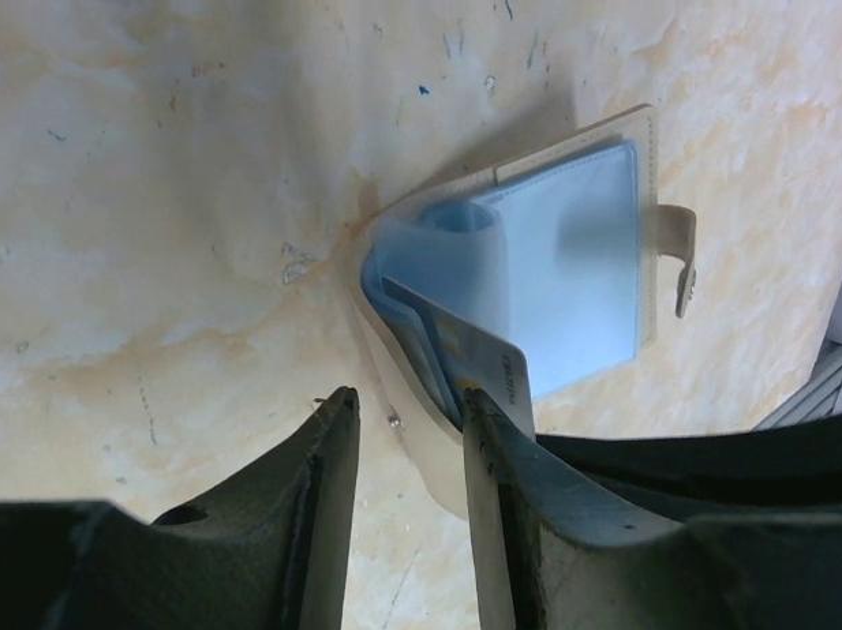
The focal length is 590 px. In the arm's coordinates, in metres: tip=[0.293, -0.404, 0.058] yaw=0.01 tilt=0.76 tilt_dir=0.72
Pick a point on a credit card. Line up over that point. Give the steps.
Credit card: pixel (489, 372)
Going straight down, the gripper lands at: (324, 342)
Error right in the picture ≈ 0.016 m
Error up in the picture ≈ 0.008 m, ignoring height (the point only appears below the landing spot because of the viewpoint)
Picture right, in the arm's axes = (cos(yaw), sin(yaw)) = (cos(0.01), sin(0.01)) = (1.000, 0.010)
Picture up, in the arm's axes = (-sin(yaw), cos(yaw)) = (-0.010, 1.000)
Move = error right × picture right + error up × picture up = 0.016 × (1.000, 0.010) + 0.008 × (-0.010, 1.000) = (0.016, 0.008) m
Target = tip + move = (0.293, -0.404) + (0.016, 0.008) = (0.309, -0.396) m
Length of the move = √(0.016² + 0.008²) = 0.018 m
Lined up before moving (within 0.02 m)? 0.018 < 0.02, so yes
